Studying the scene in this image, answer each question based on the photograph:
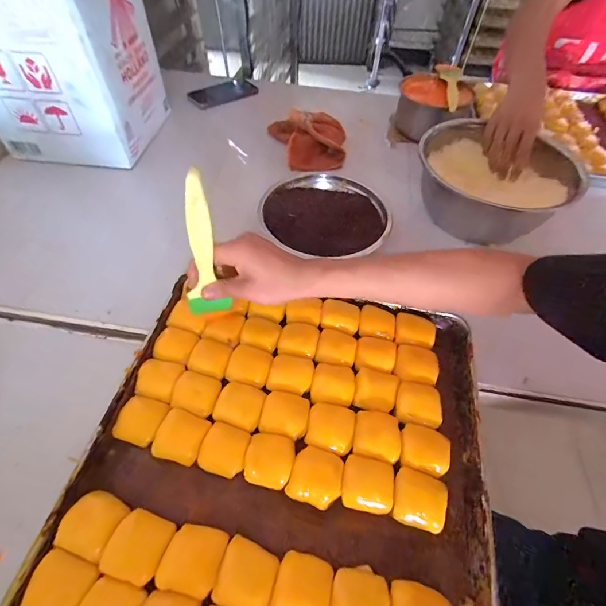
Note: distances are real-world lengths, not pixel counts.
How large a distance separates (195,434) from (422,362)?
27.4 cm

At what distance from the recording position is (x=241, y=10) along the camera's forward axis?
852mm

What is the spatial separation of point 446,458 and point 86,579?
34.6 cm

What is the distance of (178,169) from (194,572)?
3.510ft

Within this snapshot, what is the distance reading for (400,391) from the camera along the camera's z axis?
0.399m

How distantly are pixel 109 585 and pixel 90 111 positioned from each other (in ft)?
2.208

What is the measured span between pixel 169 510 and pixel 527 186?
0.692m

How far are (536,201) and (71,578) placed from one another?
76.7 centimetres

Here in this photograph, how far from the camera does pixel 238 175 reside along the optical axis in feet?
3.807

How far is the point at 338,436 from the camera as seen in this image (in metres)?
0.369

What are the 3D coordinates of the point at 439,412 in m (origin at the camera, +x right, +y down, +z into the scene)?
(0.152, 0.123, 0.382)

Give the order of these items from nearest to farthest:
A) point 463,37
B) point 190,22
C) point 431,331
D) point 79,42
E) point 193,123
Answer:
point 431,331, point 79,42, point 193,123, point 190,22, point 463,37

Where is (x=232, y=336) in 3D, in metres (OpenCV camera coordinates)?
(-0.090, 0.042, 0.433)

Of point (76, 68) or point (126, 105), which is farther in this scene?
point (126, 105)

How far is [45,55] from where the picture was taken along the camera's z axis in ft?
1.708

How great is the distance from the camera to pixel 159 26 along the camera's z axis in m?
1.332

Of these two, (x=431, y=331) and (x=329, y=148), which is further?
(x=329, y=148)

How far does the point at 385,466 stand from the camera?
0.350 meters

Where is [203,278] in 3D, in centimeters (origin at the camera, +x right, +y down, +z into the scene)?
(-10.8, -2.6, 37.0)

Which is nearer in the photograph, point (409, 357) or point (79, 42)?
point (409, 357)

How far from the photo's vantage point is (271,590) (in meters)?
0.293

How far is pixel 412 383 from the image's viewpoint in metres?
0.403

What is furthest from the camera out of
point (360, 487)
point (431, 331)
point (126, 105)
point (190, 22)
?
point (190, 22)
